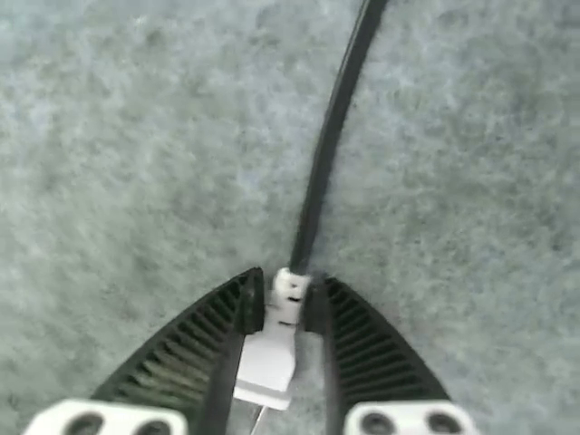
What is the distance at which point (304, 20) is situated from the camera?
108 millimetres

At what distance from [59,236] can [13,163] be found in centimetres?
2.5

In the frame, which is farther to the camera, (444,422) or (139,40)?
(139,40)

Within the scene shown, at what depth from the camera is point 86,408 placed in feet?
0.24

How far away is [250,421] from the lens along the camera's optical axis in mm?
132

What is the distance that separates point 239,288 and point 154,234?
0.03m

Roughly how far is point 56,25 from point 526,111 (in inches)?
5.13

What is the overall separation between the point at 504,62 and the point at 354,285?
0.236 feet

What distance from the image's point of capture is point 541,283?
116mm

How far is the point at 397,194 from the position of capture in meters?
0.11

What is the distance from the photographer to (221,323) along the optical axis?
0.10 meters

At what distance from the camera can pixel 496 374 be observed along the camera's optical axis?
122 mm

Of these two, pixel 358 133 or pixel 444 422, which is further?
pixel 358 133

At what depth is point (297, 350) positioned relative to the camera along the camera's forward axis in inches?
4.81

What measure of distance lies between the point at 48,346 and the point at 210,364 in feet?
0.25

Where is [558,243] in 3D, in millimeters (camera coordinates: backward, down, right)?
(-113, 7, 72)

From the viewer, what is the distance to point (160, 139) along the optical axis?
11.7 cm

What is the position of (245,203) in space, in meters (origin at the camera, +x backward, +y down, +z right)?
(-0.118, -0.004, -0.016)

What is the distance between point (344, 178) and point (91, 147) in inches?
2.90

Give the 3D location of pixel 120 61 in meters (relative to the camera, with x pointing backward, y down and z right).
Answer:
(-0.114, -0.044, -0.050)
